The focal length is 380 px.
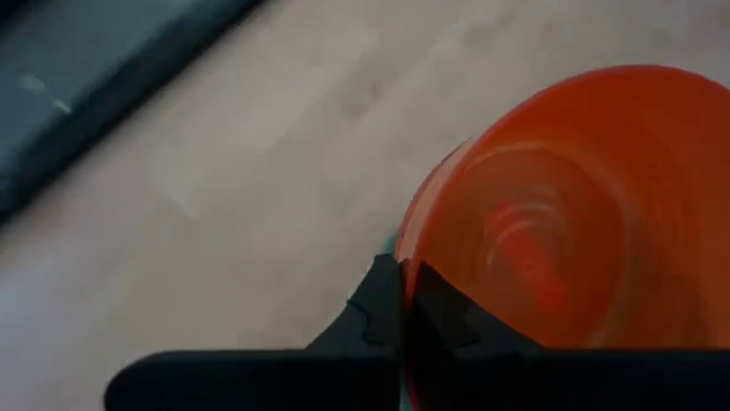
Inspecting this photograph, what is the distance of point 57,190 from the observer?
32.5 centimetres

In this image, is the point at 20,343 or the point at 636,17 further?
the point at 636,17

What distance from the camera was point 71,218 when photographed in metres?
0.315

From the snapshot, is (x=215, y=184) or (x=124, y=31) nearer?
(x=215, y=184)

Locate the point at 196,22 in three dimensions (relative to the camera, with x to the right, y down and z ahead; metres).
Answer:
(-0.163, -0.177, 0.362)

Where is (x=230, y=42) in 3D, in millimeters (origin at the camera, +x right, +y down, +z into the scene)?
(-133, -162, 373)

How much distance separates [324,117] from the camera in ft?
1.089

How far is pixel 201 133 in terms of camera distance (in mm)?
335

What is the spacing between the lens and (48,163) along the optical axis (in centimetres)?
31.4

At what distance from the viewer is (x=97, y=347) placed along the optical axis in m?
0.275

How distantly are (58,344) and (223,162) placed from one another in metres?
0.182

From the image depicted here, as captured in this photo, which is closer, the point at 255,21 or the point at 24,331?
the point at 24,331

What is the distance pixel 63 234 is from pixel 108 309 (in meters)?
0.082

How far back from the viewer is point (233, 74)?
0.357 metres

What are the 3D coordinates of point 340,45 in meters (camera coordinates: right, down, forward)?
(-0.023, -0.154, 0.361)

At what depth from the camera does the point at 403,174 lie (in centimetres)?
30.6

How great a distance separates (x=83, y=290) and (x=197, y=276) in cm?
9.1

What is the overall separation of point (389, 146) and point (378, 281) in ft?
0.789

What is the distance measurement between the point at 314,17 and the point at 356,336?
0.383 meters

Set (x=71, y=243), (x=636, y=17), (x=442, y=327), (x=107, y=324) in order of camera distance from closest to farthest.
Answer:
(x=442, y=327), (x=107, y=324), (x=71, y=243), (x=636, y=17)

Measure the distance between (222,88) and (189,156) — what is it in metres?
0.074

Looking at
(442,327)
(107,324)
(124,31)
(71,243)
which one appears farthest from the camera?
(124,31)

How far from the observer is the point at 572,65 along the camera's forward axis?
1.093ft
